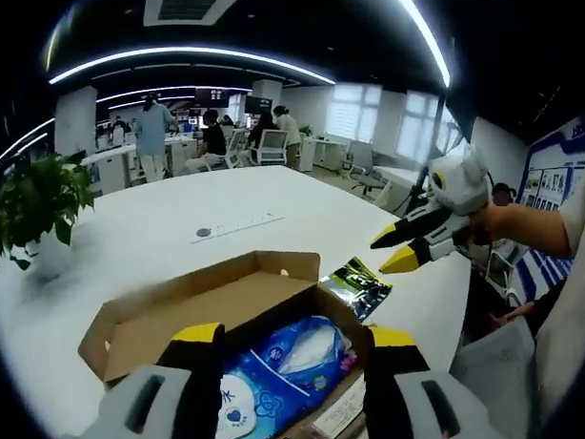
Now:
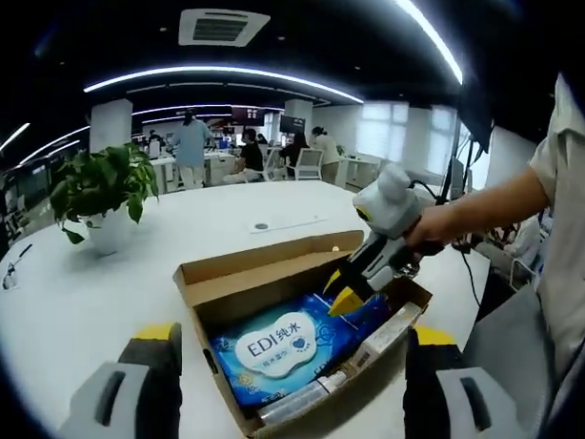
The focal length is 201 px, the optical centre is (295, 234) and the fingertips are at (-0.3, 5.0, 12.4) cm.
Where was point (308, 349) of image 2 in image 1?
[245, 423]
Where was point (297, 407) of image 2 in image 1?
out of view
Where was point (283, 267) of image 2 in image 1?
[218, 301]
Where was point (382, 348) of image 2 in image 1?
[335, 434]
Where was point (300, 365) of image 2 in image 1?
out of view
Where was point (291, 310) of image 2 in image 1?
[223, 372]
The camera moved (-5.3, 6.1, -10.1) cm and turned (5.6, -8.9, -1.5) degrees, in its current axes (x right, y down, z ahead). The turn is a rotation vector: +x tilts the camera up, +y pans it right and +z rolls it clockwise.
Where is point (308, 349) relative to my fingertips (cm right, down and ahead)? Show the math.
In image 1: (245, 423)
Lens distortion: too large to triangulate
Depth ~ 22.1 cm
Right of the camera ~ 1.6 cm
Down from the camera ~ 14.3 cm
From the fingertips = (right, down, depth) - fingertips = (1.6, 14.3, 22.1) - (-0.3, 5.0, 12.4) = (1.9, 9.3, 9.7) cm
Would closing now pinch that exact spot? no
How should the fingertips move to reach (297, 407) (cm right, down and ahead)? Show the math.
In image 1: out of view, so can't triangulate
Depth ~ 15.2 cm
Right of the camera ~ 0.3 cm
Down from the camera ~ 18.0 cm
From the fingertips = (right, down, depth) - fingertips = (0.3, 18.0, 15.2) - (-0.3, 5.0, 12.4) = (0.6, 13.0, 2.8) cm
Would closing now pinch that exact spot? no
